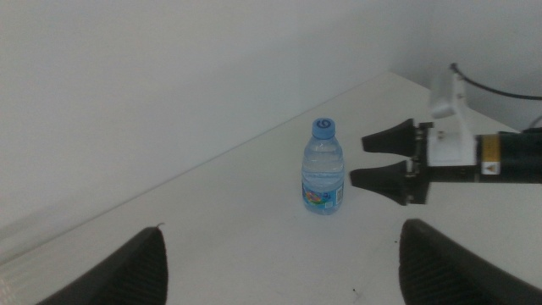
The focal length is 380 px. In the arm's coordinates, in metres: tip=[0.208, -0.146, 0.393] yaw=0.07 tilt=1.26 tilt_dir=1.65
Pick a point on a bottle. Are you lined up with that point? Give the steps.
Bottle: pixel (323, 177)
Where the gripper would land, going straight down: below the image
Gap right in the image ≈ 0.054 m
Gap up in the image ≈ 0.313 m
Image right, in the arm's axes = (cos(yaw), sin(yaw)) = (cos(0.07), sin(0.07)) = (0.998, 0.070)
Image up, in the arm's axes = (-sin(yaw), cos(yaw)) = (-0.070, 0.998)
Move = gap right × image right + gap up × image up = 0.054 × (0.998, 0.070) + 0.313 × (-0.070, 0.998) = (0.032, 0.316) m
New position = tip + move = (0.208, -0.146) + (0.032, 0.316) = (0.240, 0.170) m
Length of the move = √(0.032² + 0.316²) = 0.318 m
Lined up (within 0.02 m)? 0.318 ≥ 0.02, so no
